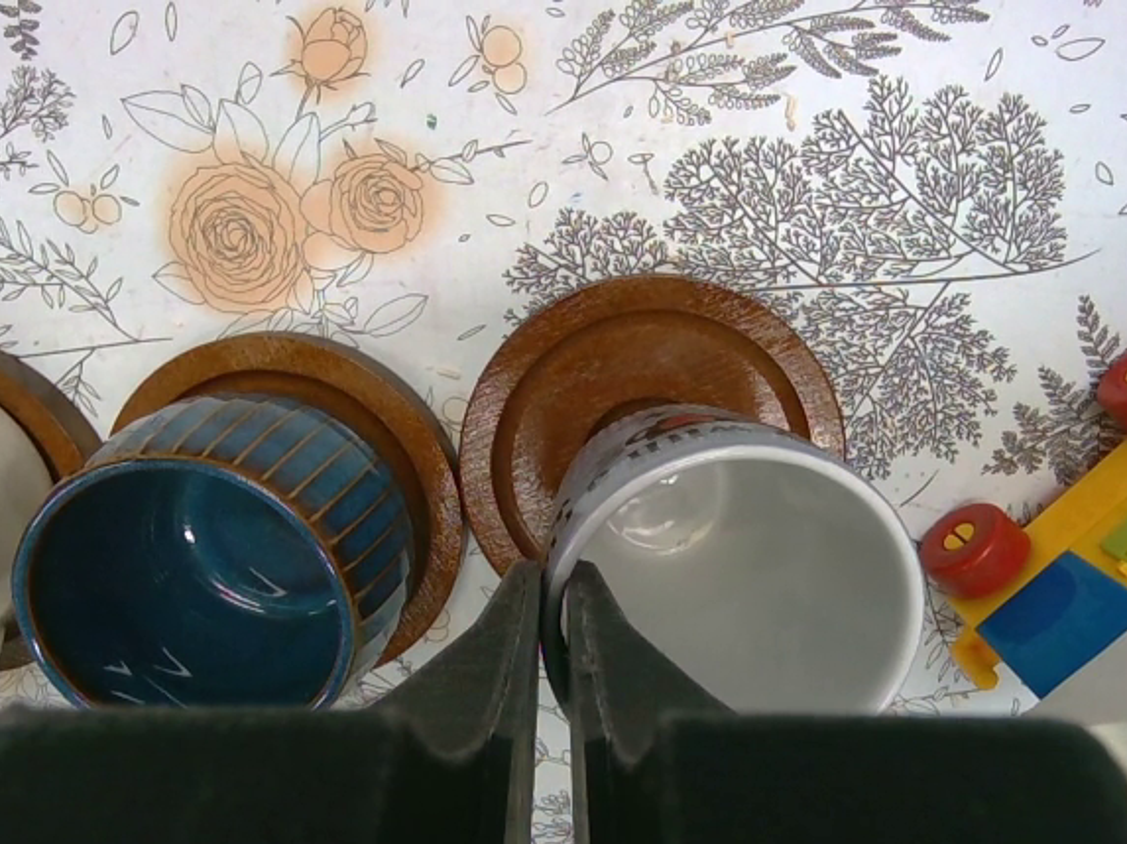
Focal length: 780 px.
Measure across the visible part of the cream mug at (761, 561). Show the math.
True size ≈ 6.4 cm
Endpoints: (550, 545), (920, 574)
Size in pixels = √((920 - 550)² + (574 - 545)²) = 371 px
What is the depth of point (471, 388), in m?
0.226
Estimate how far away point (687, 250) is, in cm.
21.2
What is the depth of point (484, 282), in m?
0.217
